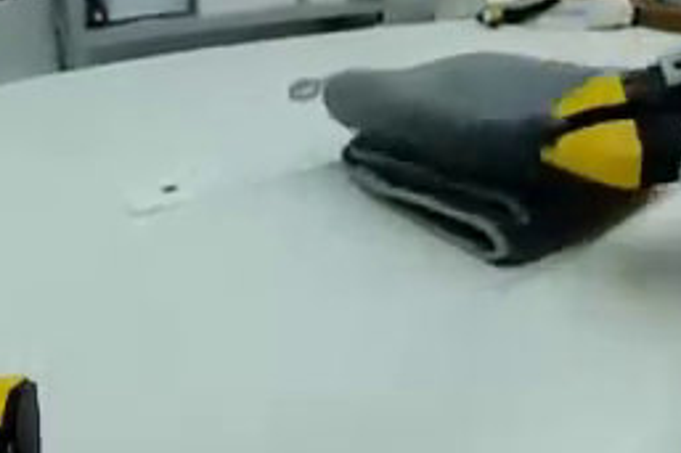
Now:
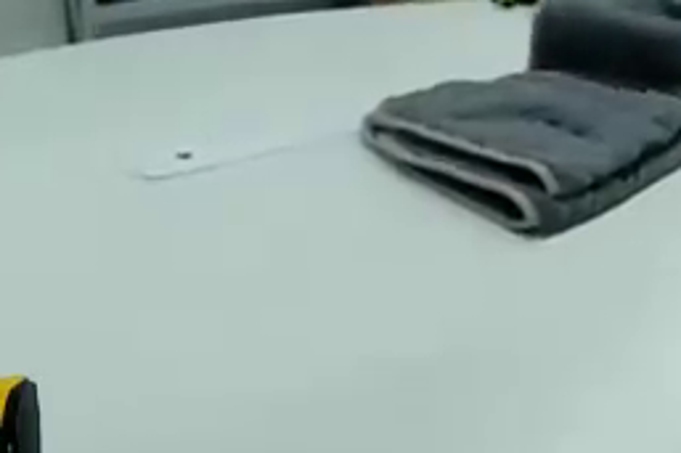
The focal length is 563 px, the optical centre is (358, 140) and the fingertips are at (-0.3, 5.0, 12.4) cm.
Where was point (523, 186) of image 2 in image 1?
[497, 217]
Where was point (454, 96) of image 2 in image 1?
[433, 125]
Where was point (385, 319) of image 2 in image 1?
[362, 353]
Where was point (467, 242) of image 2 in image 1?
[445, 275]
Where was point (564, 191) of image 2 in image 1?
[536, 222]
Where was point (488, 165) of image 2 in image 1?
[463, 196]
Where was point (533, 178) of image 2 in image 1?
[506, 209]
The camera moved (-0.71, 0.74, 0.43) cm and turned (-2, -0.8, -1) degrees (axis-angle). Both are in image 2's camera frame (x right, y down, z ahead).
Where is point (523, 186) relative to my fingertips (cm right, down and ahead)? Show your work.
Same point in image 1: (497, 217)
Lens distortion: too large to triangulate
Depth ≈ 26.2 cm
Right of the camera ≈ 7.9 cm
Down from the camera ≈ 2.2 cm
Offset = (right, down, depth) - fingertips = (7.9, 2.2, 26.2) - (-0.3, 5.0, 12.4) = (8.2, -2.8, 13.8) cm
Between the fingers? no
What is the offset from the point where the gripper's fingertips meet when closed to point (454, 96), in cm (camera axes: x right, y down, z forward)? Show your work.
Same point in image 1: (433, 125)
Lens distortion: small
Corrected for the turn = (433, 125) rotated by (2, 0.8, 1) degrees = (442, 107)
Shift in x = 442 - 454 = -12 px
Pixels from centre = 442 - 358 = 84 px
Depth = (focal length · move right - pixels from centre · move ahead) / shift = (563 · (-0.71) - 84 · 0.43) / (-12) = (-399.73 - 36.12) / (-12) = -435.85 / (-12) = 36.3 cm
Right of the camera = (x - centre x) · depth / focal length = (454 - 358) · 36.3 / 563 = 6.2 cm
Down from the camera = (y - centre y) · depth / focal length = (96 - 140) · 36.3 / 563 = -2.8 cm
Offset = (right, down, depth) - fingertips = (6.2, -2.8, 36.3) - (-0.3, 5.0, 12.4) = (6.5, -7.8, 23.9) cm
Between the fingers? no
